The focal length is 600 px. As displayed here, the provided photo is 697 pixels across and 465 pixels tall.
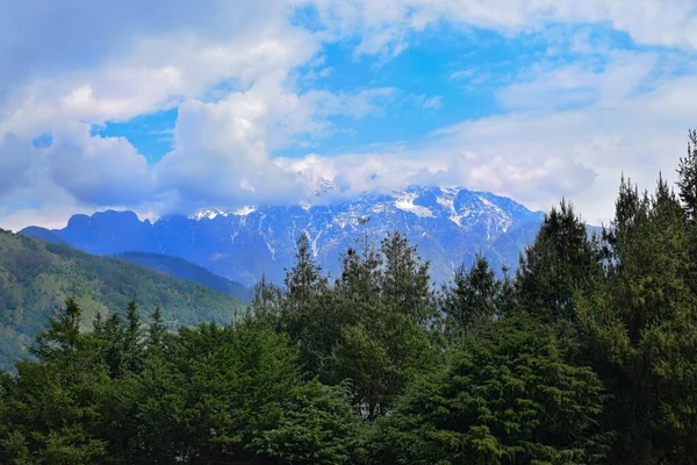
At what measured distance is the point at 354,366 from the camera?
30.8 meters

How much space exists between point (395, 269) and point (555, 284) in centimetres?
1475

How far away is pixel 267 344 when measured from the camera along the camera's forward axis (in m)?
28.8

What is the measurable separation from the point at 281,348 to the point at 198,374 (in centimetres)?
538

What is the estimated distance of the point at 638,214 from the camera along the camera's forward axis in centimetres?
2795

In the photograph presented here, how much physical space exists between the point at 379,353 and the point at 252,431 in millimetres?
7884

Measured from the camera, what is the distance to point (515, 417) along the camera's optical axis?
20.2 meters

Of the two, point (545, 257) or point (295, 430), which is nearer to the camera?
point (295, 430)

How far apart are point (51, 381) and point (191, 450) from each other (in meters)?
7.42

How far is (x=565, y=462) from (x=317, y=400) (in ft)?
35.4

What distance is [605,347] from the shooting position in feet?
72.3

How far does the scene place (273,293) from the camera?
54.2 metres

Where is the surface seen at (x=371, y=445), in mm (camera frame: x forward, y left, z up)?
(24125, -910, -8564)

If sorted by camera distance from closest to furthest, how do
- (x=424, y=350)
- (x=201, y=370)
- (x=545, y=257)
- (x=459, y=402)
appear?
(x=459, y=402) < (x=201, y=370) < (x=424, y=350) < (x=545, y=257)

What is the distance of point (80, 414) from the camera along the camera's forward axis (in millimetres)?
26641

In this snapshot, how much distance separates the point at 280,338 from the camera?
32.9m

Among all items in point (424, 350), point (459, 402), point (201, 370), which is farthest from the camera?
point (424, 350)

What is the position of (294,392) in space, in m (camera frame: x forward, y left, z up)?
(26.53, 2.39, -7.06)

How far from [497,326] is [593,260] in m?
12.6

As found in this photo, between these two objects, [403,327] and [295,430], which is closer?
[295,430]

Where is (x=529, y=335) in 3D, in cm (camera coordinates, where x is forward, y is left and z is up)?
(2236, -673, -383)

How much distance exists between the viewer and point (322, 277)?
174 feet

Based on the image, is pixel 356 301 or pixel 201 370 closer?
pixel 201 370
